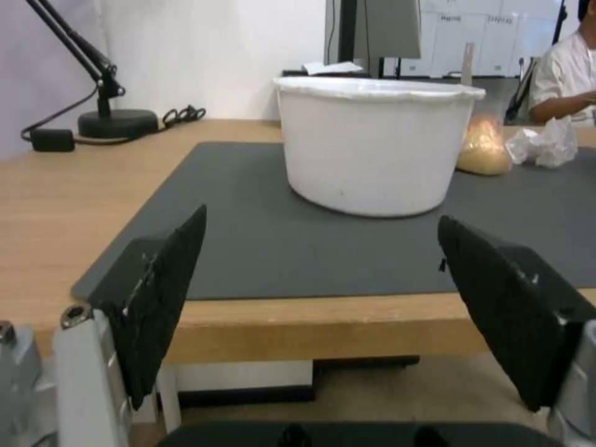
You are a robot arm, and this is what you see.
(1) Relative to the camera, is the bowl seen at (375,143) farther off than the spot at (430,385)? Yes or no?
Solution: no
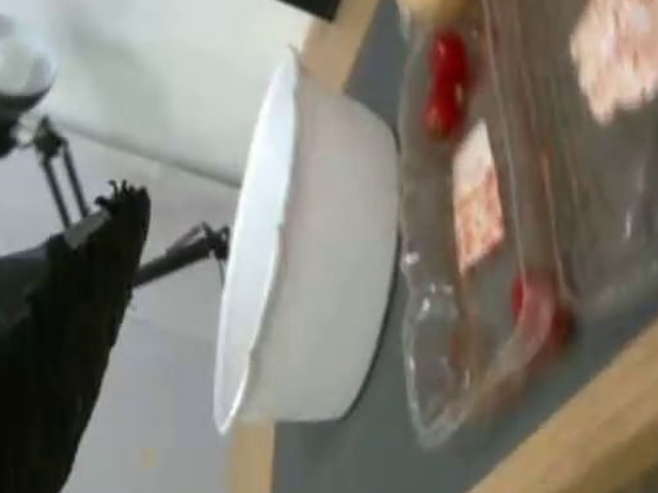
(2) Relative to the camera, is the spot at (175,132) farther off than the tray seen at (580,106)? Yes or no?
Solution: yes
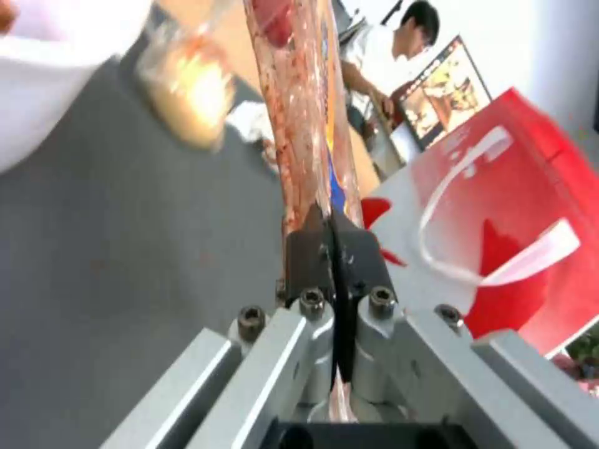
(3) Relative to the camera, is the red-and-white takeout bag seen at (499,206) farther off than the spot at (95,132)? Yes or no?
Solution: yes
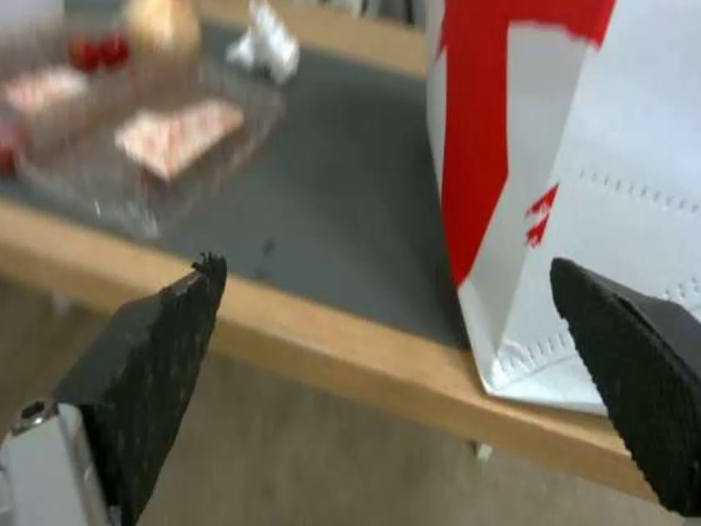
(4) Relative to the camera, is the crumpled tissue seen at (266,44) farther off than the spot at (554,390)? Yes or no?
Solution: yes
